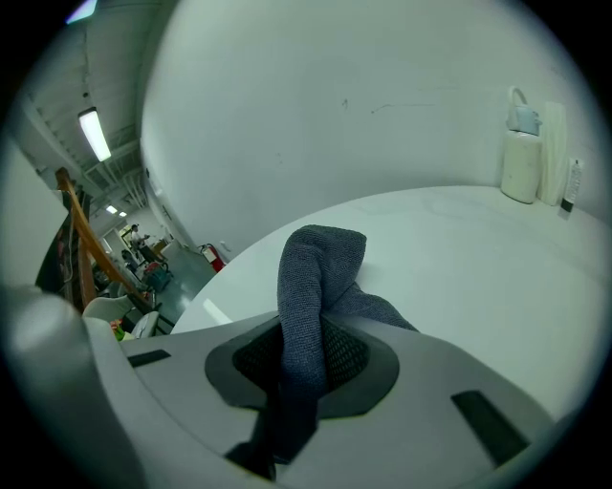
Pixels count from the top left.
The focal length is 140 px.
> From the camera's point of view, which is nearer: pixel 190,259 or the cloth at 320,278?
the cloth at 320,278
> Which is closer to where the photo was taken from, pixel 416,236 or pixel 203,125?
pixel 416,236
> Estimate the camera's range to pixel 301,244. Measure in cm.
about 10.7 centimeters
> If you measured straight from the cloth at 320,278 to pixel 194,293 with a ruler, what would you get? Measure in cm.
about 204.5 centimeters
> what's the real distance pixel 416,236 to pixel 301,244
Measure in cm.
about 15.8 centimeters
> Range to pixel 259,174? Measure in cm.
about 51.3 centimeters
